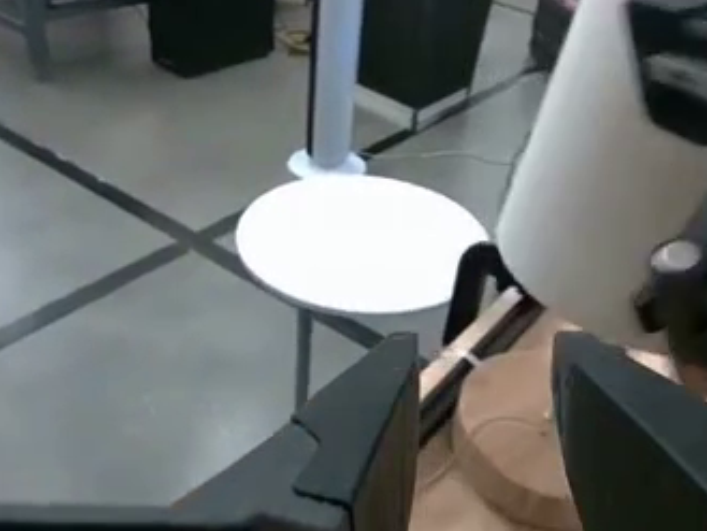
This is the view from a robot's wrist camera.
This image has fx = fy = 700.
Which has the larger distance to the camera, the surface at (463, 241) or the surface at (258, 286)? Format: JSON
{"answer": "surface at (258, 286)"}
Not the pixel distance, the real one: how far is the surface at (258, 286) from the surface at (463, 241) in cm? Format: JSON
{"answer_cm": 108.1}
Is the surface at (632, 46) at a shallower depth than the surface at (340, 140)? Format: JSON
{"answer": true}
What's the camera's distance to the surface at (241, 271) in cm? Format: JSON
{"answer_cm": 215.6}
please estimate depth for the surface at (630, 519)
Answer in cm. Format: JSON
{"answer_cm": 7.5}
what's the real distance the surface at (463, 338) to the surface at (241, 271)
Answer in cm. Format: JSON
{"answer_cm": 161.3}
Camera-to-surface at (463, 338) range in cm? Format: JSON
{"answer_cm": 60.1}
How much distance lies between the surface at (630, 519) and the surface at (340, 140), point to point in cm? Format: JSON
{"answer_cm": 258.6}
